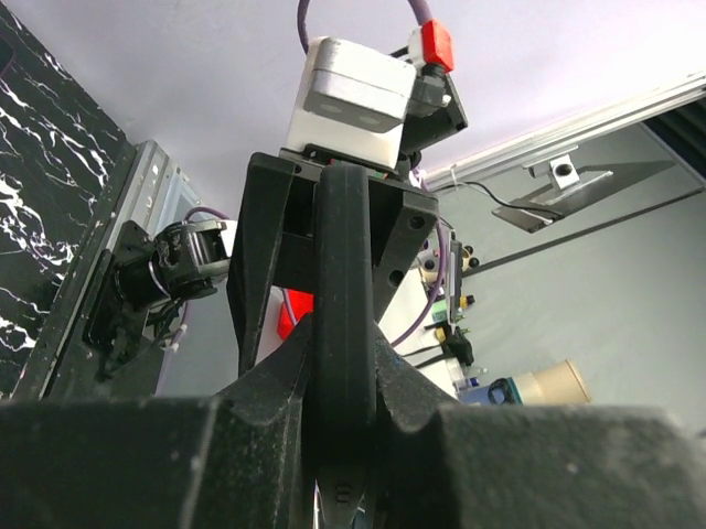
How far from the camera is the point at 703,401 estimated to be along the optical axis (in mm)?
2211

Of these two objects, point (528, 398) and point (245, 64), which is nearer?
point (245, 64)

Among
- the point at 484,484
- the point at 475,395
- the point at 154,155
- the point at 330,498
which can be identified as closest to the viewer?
the point at 484,484

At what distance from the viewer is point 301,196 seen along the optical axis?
227 millimetres

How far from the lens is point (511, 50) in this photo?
655 mm

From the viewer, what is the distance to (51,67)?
1.829 ft

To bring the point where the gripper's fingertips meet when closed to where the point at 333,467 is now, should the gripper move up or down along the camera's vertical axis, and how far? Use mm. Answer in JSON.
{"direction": "down", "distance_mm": 20}

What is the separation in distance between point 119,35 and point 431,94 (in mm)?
572

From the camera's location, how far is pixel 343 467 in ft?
0.268

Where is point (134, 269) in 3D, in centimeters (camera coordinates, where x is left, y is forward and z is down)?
(25.4, 51.8, 0.2)

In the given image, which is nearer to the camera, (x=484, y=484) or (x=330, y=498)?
(x=484, y=484)

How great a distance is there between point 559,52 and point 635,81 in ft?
0.551

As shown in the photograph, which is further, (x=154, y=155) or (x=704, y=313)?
(x=704, y=313)

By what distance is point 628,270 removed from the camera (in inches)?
107.11

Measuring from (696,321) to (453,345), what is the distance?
1.371 meters

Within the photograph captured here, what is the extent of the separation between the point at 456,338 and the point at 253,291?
97.35 inches

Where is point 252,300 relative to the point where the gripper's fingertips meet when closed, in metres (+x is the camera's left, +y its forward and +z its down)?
(0.045, 0.069, -0.002)

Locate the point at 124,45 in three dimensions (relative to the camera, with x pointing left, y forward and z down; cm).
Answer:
(30.5, 59.0, -30.7)

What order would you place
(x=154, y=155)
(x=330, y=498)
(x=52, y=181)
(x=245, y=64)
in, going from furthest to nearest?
(x=154, y=155) → (x=245, y=64) → (x=52, y=181) → (x=330, y=498)

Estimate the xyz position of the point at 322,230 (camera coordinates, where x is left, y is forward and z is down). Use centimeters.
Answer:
(0.5, 9.8, -0.8)

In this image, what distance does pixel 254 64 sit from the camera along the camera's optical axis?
0.630 m

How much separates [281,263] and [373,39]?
49.4 centimetres

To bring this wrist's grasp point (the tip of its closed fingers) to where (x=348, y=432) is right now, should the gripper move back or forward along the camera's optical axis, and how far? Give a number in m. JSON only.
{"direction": "back", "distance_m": 0.071}

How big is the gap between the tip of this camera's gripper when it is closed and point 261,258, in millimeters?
82

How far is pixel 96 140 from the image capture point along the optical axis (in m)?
0.591

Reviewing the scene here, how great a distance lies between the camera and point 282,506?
0.060 m

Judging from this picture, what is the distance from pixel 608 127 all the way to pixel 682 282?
2413 mm
